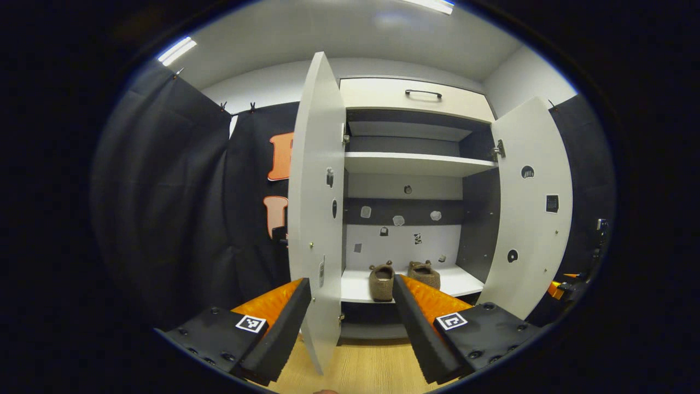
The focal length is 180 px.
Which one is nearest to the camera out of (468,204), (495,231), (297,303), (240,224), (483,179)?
(297,303)

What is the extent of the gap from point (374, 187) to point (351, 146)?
0.22 metres

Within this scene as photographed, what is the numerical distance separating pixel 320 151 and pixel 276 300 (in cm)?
21.1

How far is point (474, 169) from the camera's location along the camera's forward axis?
0.47 metres

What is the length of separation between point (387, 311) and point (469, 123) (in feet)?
2.80

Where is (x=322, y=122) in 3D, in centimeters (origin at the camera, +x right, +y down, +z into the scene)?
(-4.0, -13.1, 23.7)

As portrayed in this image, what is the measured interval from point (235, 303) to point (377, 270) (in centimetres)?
85.4

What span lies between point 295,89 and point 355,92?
2.783 feet

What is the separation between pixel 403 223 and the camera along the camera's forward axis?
0.69 metres

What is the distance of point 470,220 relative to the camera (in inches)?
22.77

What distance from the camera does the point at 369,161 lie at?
50.8 cm

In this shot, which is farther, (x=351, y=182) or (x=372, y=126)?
(x=351, y=182)

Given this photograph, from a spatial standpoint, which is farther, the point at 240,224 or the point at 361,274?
the point at 240,224

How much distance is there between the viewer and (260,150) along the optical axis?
894mm

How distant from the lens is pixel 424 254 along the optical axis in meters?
0.68

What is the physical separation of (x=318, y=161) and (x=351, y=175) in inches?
19.12

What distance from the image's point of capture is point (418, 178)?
0.69m

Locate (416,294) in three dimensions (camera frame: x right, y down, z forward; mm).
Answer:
(50, 79, 105)

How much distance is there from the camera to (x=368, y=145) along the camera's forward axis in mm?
698

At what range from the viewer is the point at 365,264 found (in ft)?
2.31

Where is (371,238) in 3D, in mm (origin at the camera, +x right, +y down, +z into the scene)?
(91, 182, 703)

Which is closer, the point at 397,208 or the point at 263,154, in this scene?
the point at 397,208

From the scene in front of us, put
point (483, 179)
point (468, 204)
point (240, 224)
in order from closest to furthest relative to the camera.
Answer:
1. point (483, 179)
2. point (468, 204)
3. point (240, 224)
